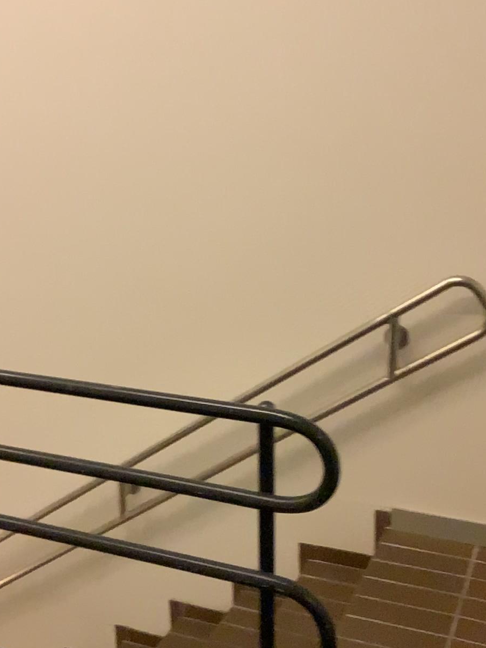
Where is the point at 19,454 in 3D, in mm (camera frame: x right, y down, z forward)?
(-462, 270, 1754)

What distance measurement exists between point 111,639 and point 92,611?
0.15m

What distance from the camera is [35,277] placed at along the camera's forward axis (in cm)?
325

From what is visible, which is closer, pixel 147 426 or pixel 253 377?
pixel 253 377

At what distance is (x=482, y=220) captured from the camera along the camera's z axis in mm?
2546

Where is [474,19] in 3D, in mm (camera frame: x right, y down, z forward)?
(637, -839, 2402)

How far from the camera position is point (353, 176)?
2.67 metres

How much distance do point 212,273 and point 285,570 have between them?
1092 millimetres

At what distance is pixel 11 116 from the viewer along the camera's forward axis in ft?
10.1

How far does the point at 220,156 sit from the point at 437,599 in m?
1.53

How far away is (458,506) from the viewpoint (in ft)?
9.29

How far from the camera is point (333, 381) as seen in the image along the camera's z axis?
2882 millimetres

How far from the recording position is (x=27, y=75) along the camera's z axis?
301 centimetres

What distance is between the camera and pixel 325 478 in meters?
2.09

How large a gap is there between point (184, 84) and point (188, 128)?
0.14 m

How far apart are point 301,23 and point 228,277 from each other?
2.77 feet

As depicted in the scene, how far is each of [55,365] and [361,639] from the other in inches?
62.9

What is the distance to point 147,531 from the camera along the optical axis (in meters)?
3.24

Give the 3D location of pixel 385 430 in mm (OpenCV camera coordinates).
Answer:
(474, 354, 2861)

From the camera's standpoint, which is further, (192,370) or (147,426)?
(147,426)
